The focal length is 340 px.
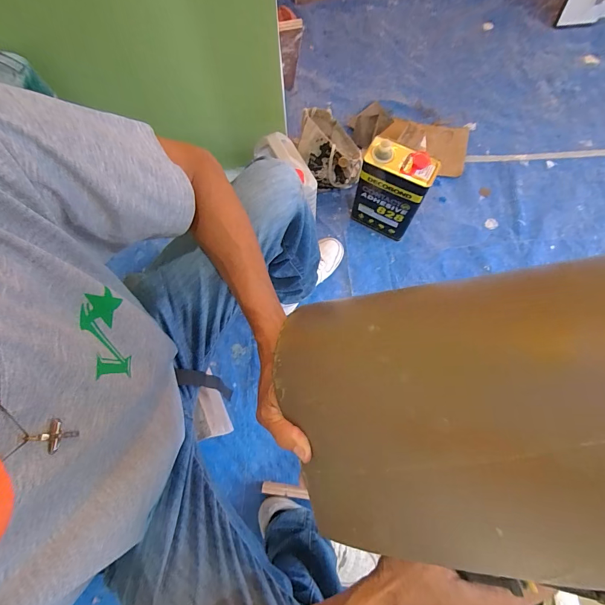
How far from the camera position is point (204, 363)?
543 mm

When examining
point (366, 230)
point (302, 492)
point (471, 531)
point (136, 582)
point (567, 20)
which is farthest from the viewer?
point (567, 20)

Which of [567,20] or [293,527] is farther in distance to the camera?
[567,20]

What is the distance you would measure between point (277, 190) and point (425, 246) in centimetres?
66.6

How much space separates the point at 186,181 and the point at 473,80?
1.334 meters

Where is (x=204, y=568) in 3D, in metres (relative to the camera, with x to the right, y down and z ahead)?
(-0.109, 0.298, 0.379)

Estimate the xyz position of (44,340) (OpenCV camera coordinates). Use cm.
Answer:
(-15.5, 2.3, 20.4)

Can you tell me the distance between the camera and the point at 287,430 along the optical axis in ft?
1.027

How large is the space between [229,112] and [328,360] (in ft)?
3.123

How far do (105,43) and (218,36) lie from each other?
33.6cm

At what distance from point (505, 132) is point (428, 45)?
1.647 feet

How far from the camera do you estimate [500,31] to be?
1317 mm

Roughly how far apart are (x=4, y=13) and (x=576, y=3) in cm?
191.2

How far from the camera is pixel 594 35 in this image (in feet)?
4.364

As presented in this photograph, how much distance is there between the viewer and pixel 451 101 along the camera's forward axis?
1.183 metres

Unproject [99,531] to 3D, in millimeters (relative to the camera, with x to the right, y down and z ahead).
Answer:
(-147, 166, 246)

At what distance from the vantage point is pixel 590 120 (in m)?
1.181

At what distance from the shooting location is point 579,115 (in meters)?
1.190

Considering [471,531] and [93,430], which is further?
[93,430]

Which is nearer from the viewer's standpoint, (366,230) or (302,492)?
(302,492)

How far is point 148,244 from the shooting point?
49.0cm

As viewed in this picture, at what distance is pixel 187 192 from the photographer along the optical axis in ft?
1.094

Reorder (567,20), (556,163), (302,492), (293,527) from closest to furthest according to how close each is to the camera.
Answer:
(293,527) → (302,492) → (556,163) → (567,20)
